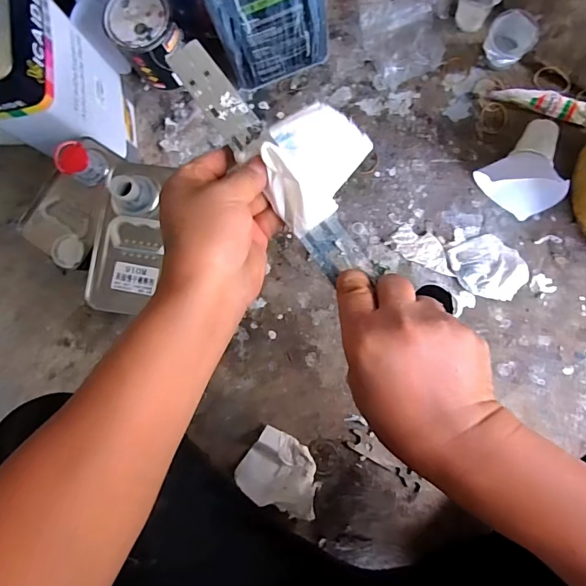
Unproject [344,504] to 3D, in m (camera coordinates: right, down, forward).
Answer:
(0.081, 0.323, 0.694)

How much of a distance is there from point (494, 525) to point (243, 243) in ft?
0.742

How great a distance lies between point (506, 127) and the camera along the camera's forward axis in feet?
2.303

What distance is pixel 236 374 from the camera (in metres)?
0.723

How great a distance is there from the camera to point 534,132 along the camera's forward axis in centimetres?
65.3

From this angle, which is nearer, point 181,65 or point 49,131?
point 181,65

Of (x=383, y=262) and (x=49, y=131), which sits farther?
(x=383, y=262)

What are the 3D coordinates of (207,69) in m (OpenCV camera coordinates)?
(-0.072, -0.189, 0.348)

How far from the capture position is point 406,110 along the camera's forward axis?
0.718 m

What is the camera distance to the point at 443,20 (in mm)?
728

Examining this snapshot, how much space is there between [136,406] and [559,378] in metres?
0.647

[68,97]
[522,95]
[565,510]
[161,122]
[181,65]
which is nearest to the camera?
[565,510]

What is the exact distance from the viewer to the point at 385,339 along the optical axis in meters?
0.262

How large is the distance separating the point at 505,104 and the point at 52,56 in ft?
2.263

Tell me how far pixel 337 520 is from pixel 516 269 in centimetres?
47.5

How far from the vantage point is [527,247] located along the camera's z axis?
0.684 meters

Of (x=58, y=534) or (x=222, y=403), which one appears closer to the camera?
(x=58, y=534)

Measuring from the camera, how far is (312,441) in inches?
27.76

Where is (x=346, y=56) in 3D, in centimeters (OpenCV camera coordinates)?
(9.8, -42.9, 74.2)

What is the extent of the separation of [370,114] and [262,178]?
0.487 meters

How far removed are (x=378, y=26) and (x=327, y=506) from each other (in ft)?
2.628

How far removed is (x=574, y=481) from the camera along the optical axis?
250 millimetres

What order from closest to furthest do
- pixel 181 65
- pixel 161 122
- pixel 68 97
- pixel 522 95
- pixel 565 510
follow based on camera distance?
pixel 565 510, pixel 181 65, pixel 68 97, pixel 522 95, pixel 161 122
